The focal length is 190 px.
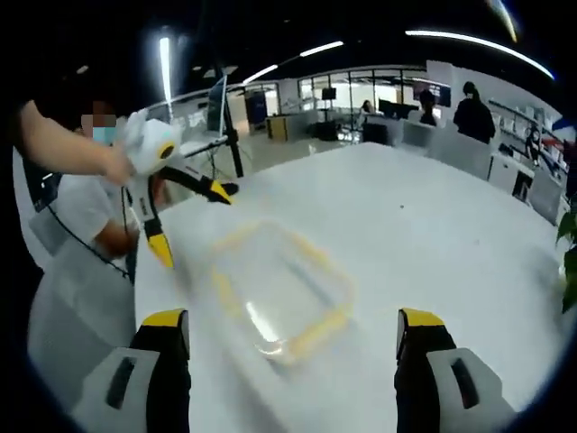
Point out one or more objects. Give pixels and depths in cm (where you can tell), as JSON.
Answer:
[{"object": "container", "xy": [279, 288], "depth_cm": 26.8}, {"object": "person", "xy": [82, 216]}]

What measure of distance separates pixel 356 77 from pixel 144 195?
18.056ft

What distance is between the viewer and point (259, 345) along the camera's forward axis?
0.196m

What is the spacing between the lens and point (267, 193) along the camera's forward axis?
533 mm

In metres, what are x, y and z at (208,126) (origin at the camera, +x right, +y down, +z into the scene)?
(-0.399, -0.459, 0.772)

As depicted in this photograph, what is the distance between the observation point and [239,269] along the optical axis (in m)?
0.306

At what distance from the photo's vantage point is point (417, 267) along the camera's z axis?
25.8 cm

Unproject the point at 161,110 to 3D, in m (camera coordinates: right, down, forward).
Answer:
(-3.697, -3.182, 3.788)

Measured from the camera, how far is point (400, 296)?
0.224 metres

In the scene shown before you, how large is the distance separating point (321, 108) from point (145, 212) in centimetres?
531.8

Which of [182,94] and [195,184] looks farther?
[182,94]

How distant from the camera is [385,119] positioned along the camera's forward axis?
3181mm

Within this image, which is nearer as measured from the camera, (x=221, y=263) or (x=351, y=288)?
(x=351, y=288)

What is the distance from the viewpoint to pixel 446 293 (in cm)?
20.4

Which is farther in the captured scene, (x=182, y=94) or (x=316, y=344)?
(x=182, y=94)

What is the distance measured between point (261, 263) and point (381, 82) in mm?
5229

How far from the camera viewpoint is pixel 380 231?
345 millimetres

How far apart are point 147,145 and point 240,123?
5.795m
